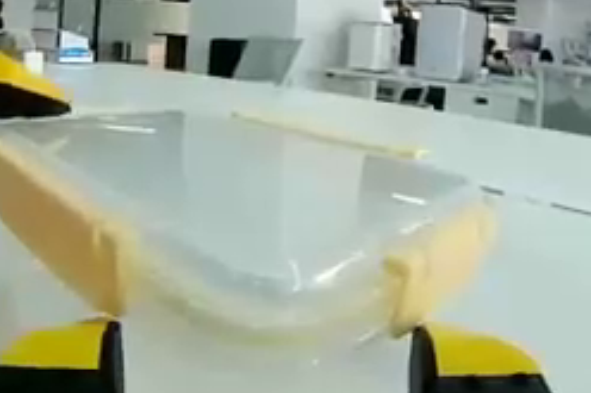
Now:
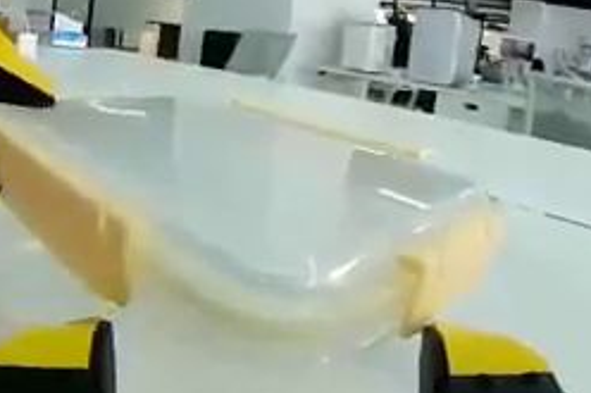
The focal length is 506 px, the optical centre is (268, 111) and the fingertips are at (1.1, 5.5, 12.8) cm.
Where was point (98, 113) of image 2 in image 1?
[105, 130]
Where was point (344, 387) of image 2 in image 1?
[336, 389]
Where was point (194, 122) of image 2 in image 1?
[198, 134]
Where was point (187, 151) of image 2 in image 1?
[191, 163]
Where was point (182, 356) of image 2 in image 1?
[178, 365]
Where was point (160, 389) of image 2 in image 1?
out of view
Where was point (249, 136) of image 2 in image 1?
[245, 145]
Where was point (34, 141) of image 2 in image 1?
[33, 163]
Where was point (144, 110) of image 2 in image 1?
[151, 125]
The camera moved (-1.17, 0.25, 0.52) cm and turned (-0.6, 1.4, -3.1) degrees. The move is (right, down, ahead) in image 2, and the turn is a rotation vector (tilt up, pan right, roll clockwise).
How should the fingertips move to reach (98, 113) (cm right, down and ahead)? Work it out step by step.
Match in image 1: (105, 130)
Lens distortion: small
Without the rotation = (105, 130) rotated by (0.6, -1.4, 3.1) degrees = (91, 116)
Disparity in x = 91 - 98 = -7 px, too small to triangulate
Depth by eye ≈ 19.3 cm
Right of the camera ≈ -6.7 cm
Down from the camera ≈ 0.1 cm
Offset = (right, down, depth) - fingertips = (-6.7, 0.1, 19.3) - (1.1, 5.5, 12.8) = (-7.8, -5.4, 6.5) cm
Between the fingers? no
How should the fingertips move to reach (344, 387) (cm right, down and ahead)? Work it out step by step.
Match in image 1: (336, 389)
Lens distortion: large, but it has little effect on this depth
Without the rotation = (336, 389) rotated by (0.6, -1.4, 3.1) degrees = (308, 384)
Disparity in x = 308 - 344 = -36 px
Pixels from centre = 308 - 268 = 40 px
Depth = (focal length · move right - pixels from centre · move ahead) / disparity = (506 · (-1.17) - 40 · 0.52) / (-36) = (-592.02 - 20.8) / (-36) = -612.82 / (-36) = 17.0 cm
Right of the camera ≈ 2.9 cm
Down from the camera ≈ 10.5 cm
Offset = (right, down, depth) - fingertips = (2.9, 10.5, 17.0) - (1.1, 5.5, 12.8) = (1.8, 5.0, 4.2) cm
Between the fingers? no
